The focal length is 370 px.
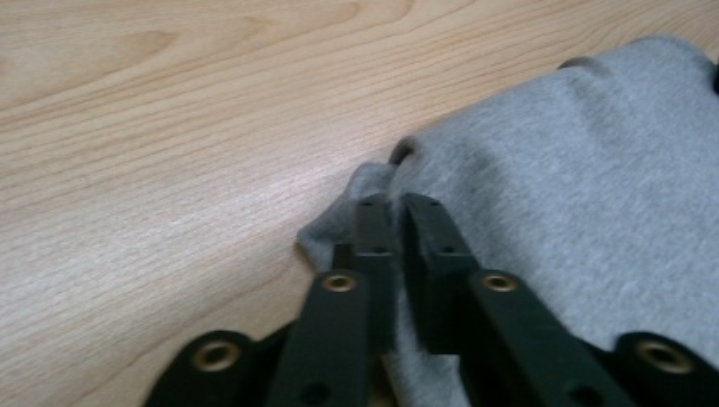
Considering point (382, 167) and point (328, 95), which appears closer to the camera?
point (382, 167)

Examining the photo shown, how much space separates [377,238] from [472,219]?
0.034 m

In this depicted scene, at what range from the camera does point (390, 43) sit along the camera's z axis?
0.167m

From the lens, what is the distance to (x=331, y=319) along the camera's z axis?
0.201 feet

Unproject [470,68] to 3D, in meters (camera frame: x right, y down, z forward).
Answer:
(0.054, -0.066, 0.178)

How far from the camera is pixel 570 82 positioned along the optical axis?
0.155m

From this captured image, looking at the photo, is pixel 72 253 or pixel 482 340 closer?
pixel 482 340

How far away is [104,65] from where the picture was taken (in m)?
0.120

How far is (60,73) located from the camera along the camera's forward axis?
0.114 meters

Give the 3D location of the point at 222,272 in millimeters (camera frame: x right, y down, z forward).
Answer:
(-39, 19, 105)

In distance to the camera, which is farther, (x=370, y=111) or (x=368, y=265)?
(x=370, y=111)

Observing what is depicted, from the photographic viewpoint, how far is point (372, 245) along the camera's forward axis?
3.13 inches

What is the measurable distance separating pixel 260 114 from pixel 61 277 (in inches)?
2.94

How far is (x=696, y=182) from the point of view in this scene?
0.520 feet

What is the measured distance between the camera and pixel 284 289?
0.108m

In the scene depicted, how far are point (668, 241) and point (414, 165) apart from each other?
0.102 metres

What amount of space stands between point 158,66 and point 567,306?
0.146 m
